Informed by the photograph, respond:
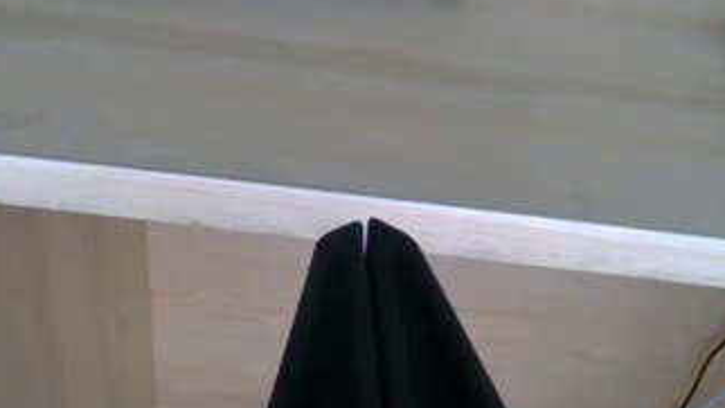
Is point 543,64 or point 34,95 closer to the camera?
point 34,95

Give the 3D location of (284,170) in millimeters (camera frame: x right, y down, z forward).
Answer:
(-26, -10, 240)

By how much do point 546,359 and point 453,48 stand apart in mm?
603

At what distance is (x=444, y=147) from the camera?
267mm

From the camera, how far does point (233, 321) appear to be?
0.805 meters

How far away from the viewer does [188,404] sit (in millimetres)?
872

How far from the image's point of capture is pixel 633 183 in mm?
263

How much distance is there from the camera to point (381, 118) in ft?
0.919

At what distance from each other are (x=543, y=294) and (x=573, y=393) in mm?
158

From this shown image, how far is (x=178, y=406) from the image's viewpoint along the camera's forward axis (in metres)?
0.874

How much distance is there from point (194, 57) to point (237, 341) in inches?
22.02

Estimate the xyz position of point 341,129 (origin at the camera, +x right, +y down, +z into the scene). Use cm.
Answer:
(-0.9, -2.5, 26.9)

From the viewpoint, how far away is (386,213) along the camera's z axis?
0.771ft

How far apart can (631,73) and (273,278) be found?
0.499m

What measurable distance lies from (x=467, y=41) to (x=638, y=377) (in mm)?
657

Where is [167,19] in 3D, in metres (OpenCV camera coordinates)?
(-0.091, -0.084, 0.346)

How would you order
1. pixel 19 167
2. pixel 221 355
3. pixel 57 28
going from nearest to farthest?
pixel 19 167 < pixel 57 28 < pixel 221 355

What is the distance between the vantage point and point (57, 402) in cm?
50.4

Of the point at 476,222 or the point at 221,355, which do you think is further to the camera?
the point at 221,355

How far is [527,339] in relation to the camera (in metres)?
0.855

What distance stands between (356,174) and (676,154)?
0.412 feet

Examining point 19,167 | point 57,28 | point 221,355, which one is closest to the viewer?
point 19,167
